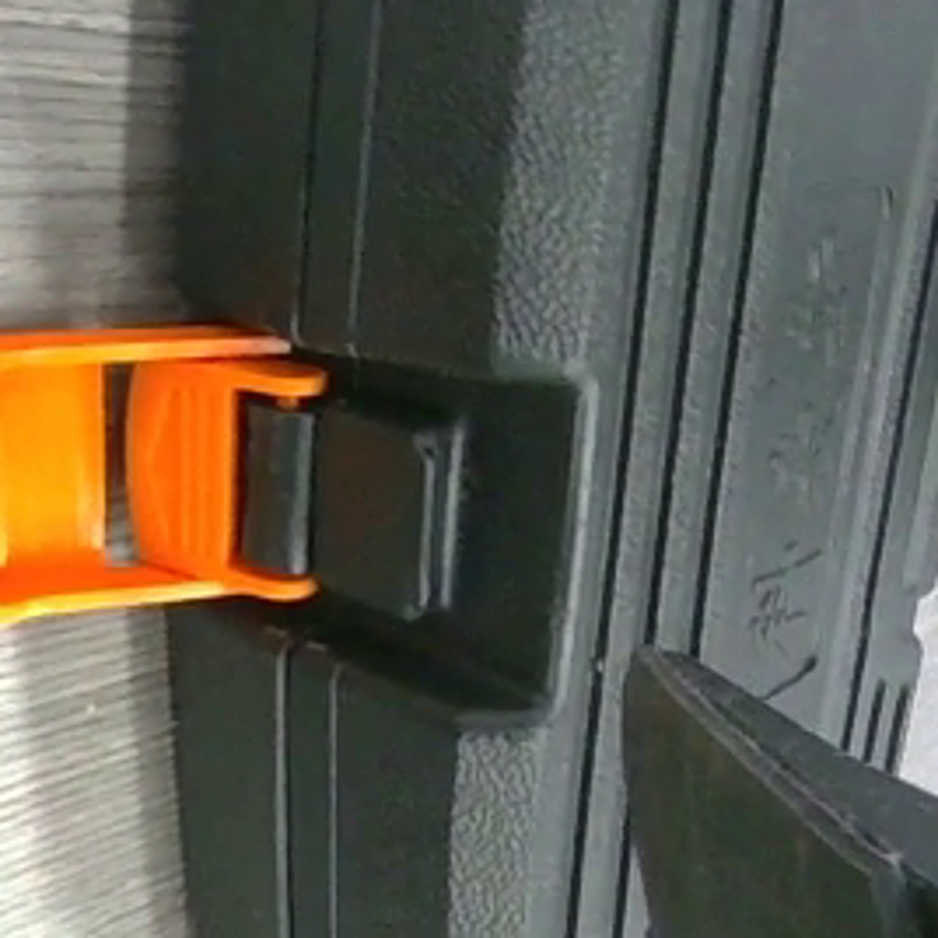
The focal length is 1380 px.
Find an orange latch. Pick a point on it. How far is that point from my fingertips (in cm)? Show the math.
Where the fingertips would meet: pixel (288, 666), depth ~ 14.9 cm
Orange latch: pixel (15, 400), depth ~ 17.5 cm
Ahead = object depth - fingertip depth = 17.5 - 14.9 = 2.6 cm
Right of the fingertips ~ -3.5 cm
Down from the fingertips ~ -3.1 cm
Straight-line distance = sqrt(ahead**2 + right**2 + down**2) = sqrt(2.6**2 + (-3.5)**2 + (-3.1)**2) = 5.3 cm
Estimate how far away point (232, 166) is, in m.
0.18
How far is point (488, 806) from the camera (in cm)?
17.6
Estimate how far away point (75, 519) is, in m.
0.18
